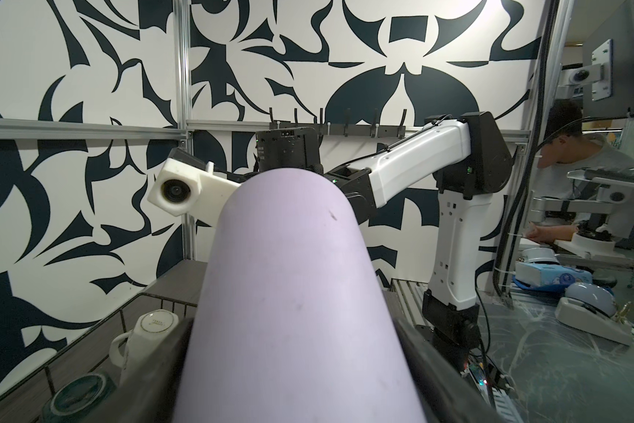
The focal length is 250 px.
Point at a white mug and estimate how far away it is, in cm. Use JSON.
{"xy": [155, 324], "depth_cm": 37.9}
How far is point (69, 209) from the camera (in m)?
0.526
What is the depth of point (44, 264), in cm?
48.8
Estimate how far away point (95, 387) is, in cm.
27.9
